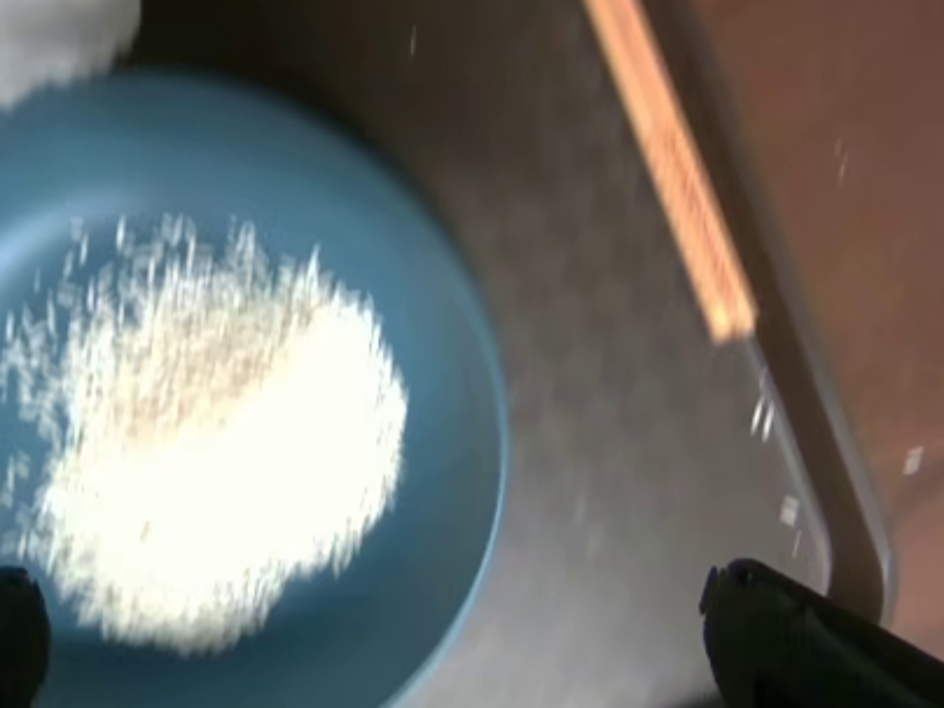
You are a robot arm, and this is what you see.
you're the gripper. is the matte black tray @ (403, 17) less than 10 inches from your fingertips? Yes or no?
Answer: Yes
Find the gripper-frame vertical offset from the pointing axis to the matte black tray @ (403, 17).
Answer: 2.2 inches up
